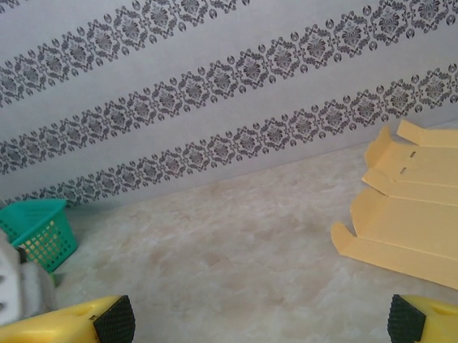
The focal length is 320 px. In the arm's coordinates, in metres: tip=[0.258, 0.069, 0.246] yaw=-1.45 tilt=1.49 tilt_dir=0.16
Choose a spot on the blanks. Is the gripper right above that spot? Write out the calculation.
Blanks: at (430, 220)
Spot straight below the gripper: below the picture
Error right in the picture ~ 0.149 m
Error up in the picture ~ 0.270 m
Picture right, in the arm's axes = (cos(yaw), sin(yaw)) = (cos(-1.45), sin(-1.45)) = (0.121, -0.993)
Picture up, in the arm's axes = (-sin(yaw), cos(yaw)) = (0.993, 0.121)
Move = error right * picture right + error up * picture up = 0.149 * (0.121, -0.993) + 0.270 * (0.993, 0.121) = (0.286, -0.115) m
Target = tip + move = (0.258, 0.069) + (0.286, -0.115) = (0.544, -0.046) m
Length of the move = sqrt(0.286**2 + (-0.115)**2) = 0.308 m
Lined up (within 0.02 m)? 0.308 >= 0.02, so no
